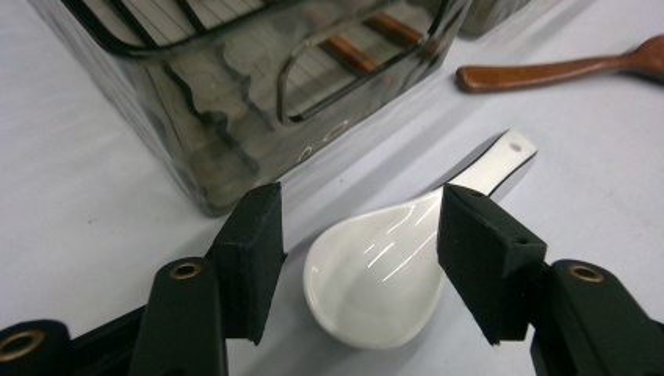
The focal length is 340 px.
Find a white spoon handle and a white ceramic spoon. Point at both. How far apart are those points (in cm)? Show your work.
White spoon handle: pixel (511, 152), depth ≈ 16.2 cm
White ceramic spoon: pixel (375, 276), depth ≈ 10.4 cm
Difference in the image plane ≈ 8.6 cm
Depth difference = 16.2 - 10.4 = 5.8 cm
Straight-line distance = sqrt(difference in the image plane^2 + depth difference^2) = sqrt(8.6^2 + 5.8^2) = 10.4 cm
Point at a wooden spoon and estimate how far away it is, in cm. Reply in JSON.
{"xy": [478, 79], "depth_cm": 17.7}
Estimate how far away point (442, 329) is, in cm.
12.0
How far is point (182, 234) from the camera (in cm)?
12.7
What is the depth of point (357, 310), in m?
0.098
